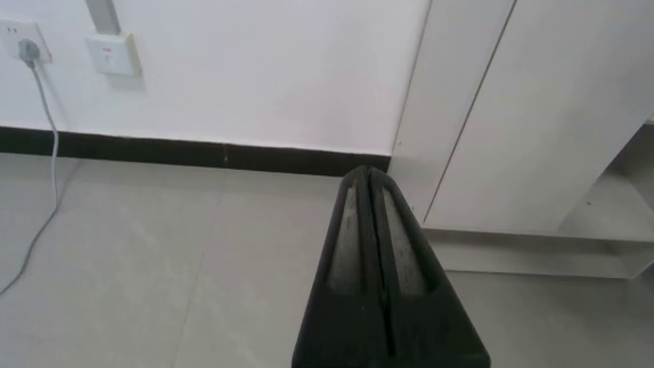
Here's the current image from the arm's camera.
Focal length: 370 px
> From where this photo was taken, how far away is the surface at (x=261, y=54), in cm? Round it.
66 centimeters.
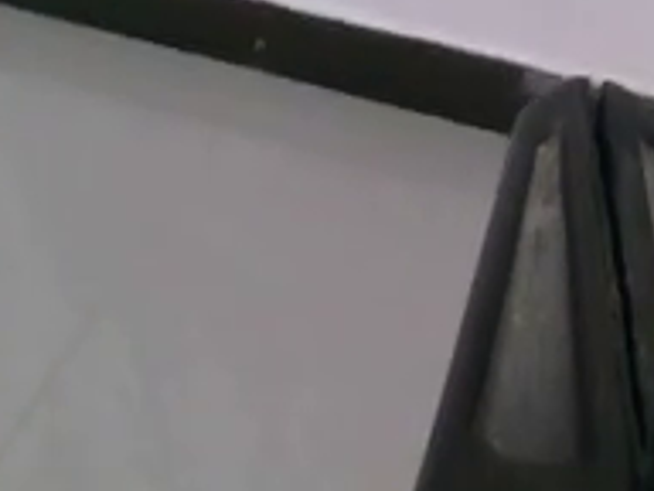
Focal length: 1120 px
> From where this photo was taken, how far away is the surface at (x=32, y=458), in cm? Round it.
68 centimeters.
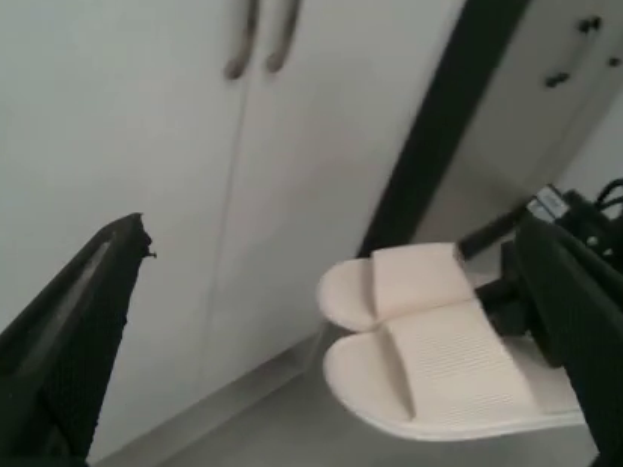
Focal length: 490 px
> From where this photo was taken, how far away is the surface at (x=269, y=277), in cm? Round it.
52 centimeters.
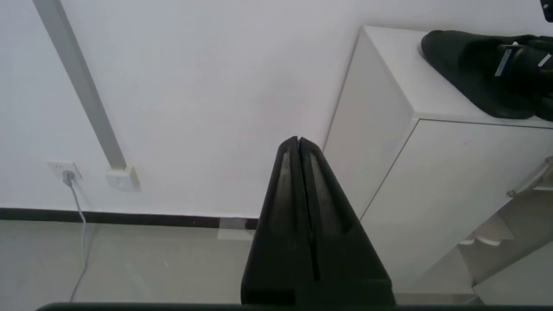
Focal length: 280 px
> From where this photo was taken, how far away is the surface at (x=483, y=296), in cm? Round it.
74 centimeters.
